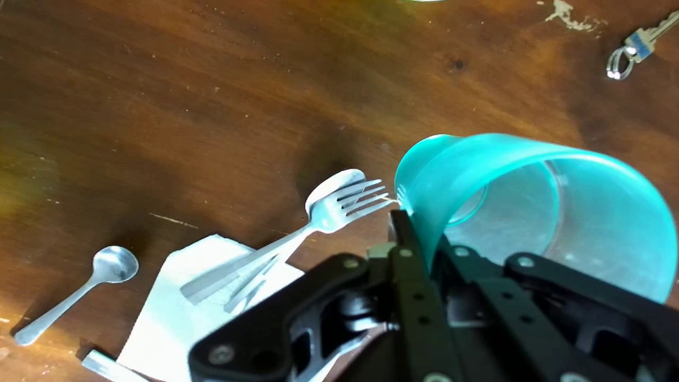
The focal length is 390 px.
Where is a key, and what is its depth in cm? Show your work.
Location: (639, 44)
Endpoints: (632, 32), (651, 53)
Size in the image = sqrt((651 - 632)^2 + (53 - 32)^2) = 28 px
Physical size ≈ 2.2 cm
Distance = focal length * physical size / size in the image = 390 * 2.2 / 28 = 30.6 cm
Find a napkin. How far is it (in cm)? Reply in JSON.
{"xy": [175, 313], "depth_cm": 31.4}
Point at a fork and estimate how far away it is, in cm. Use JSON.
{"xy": [331, 212], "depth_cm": 30.1}
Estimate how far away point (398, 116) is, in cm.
29.3
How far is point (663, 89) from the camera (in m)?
0.311
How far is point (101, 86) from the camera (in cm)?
26.4
